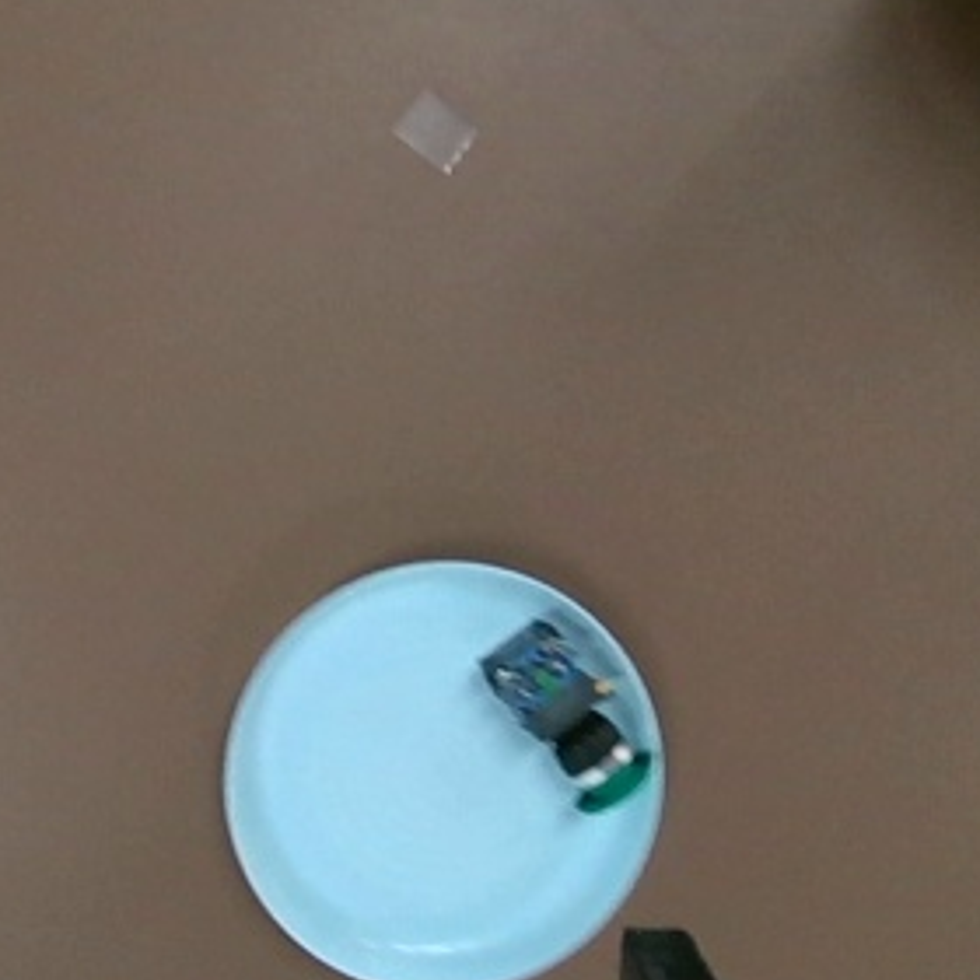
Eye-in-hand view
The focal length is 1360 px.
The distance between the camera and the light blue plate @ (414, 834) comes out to 58 cm.
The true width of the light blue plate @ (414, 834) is 18 cm.
